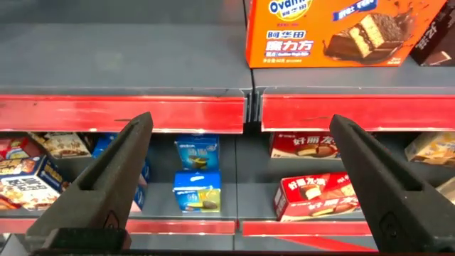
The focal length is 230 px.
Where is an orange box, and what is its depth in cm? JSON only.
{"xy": [307, 33], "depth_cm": 23.4}
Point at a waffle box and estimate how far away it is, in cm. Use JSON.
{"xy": [311, 195], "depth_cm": 47.3}
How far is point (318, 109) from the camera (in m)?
0.253
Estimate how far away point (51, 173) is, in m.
0.498
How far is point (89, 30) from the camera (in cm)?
32.1
